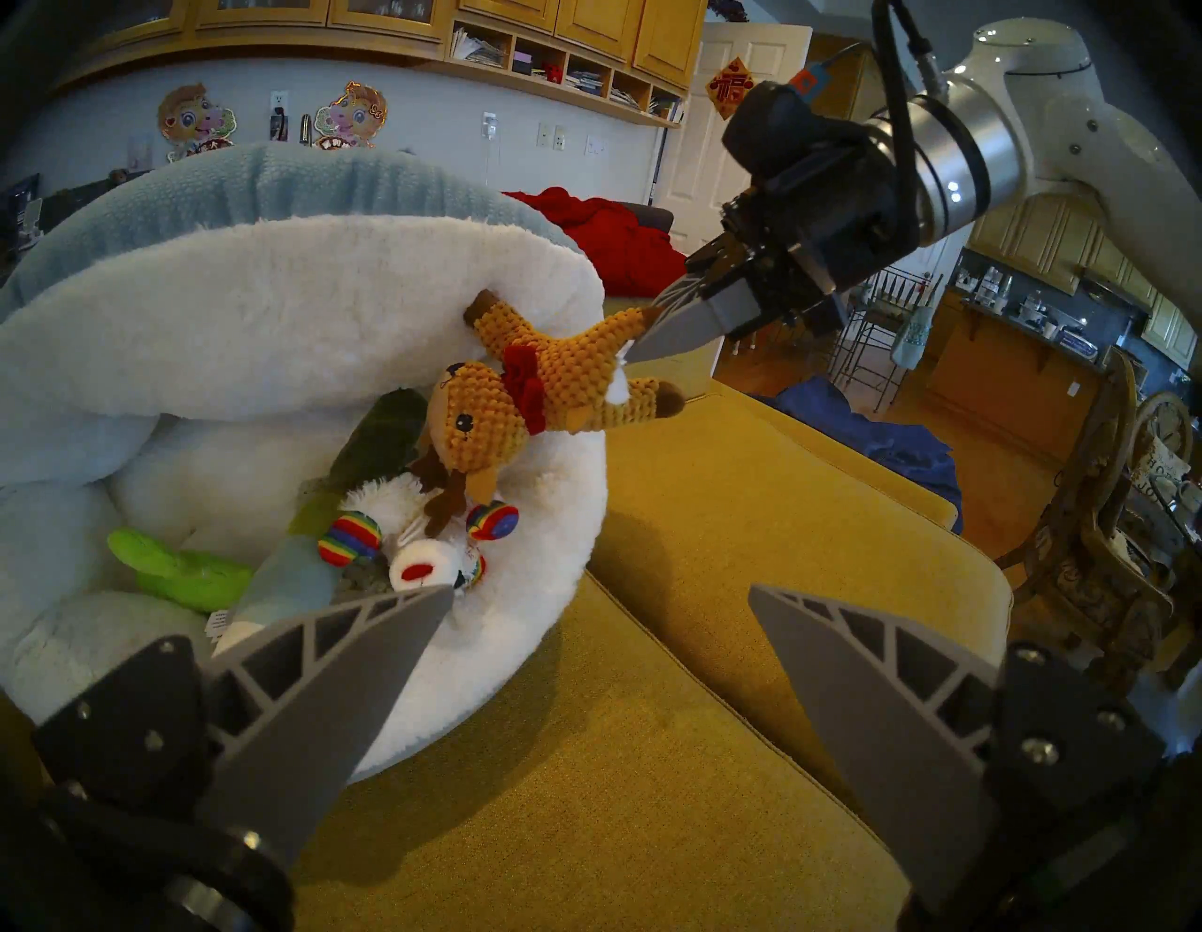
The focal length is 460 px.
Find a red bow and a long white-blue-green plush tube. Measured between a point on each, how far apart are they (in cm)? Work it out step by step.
Red bow: pixel (520, 398), depth: about 26.0 cm
Long white-blue-green plush tube: pixel (286, 578), depth: about 23.2 cm
Difference across the image: about 16.2 cm
Depth difference = 26.0 - 23.2 = 2.8 cm
Distance = sqrt(difference across the image^2 + depth difference^2) = sqrt(16.2^2 + 2.8^2) = 16.4 cm
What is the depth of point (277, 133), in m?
1.306
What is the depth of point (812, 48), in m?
2.620
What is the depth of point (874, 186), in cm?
18.8
